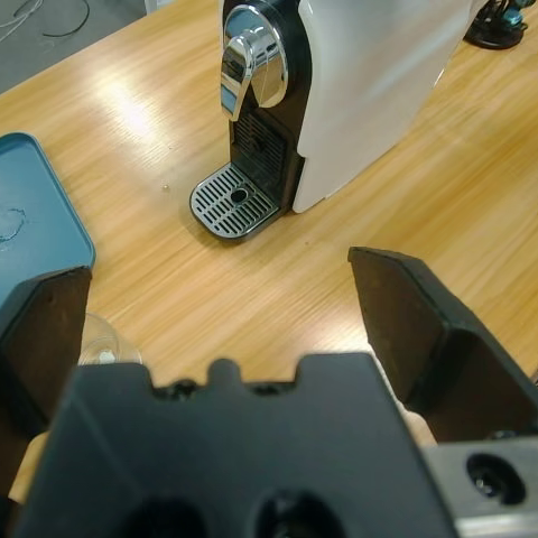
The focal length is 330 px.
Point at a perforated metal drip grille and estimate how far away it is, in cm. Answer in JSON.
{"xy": [228, 202], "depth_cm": 36.5}
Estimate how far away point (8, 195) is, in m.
0.405
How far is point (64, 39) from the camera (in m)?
1.617
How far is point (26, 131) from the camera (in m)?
0.440
